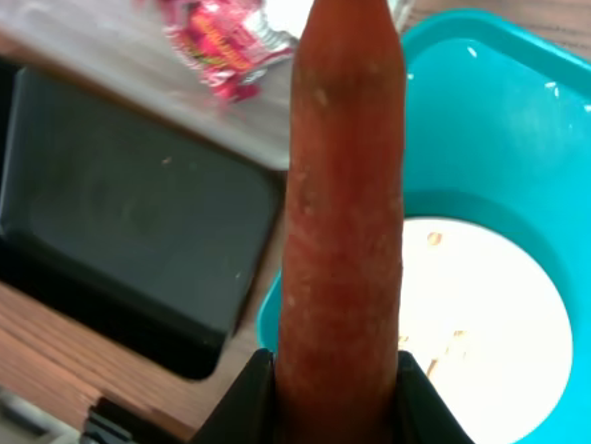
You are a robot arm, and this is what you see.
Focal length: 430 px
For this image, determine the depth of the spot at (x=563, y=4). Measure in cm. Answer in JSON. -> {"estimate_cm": 25.0}
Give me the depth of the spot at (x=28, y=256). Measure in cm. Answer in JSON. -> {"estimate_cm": 41.7}
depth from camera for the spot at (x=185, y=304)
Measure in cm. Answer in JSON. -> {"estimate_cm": 38.2}
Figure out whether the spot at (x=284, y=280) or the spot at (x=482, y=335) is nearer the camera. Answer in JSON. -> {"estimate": "spot at (x=284, y=280)"}
